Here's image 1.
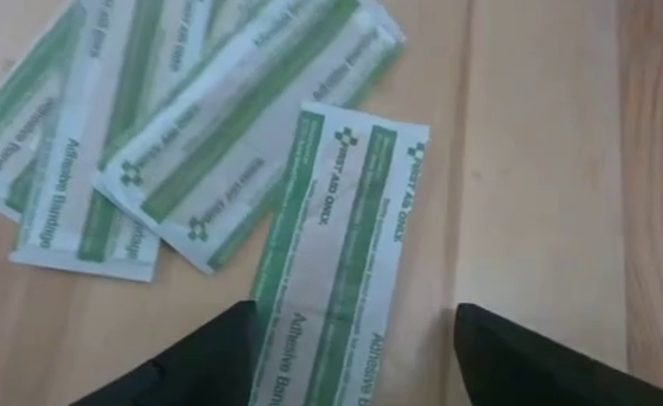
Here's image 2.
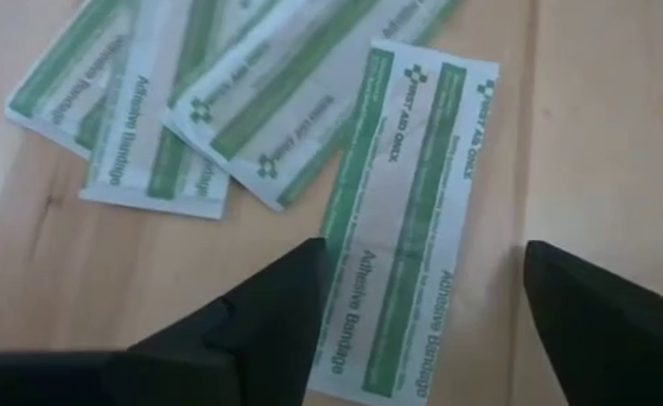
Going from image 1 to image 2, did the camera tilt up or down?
Down.
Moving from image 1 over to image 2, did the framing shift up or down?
Down.
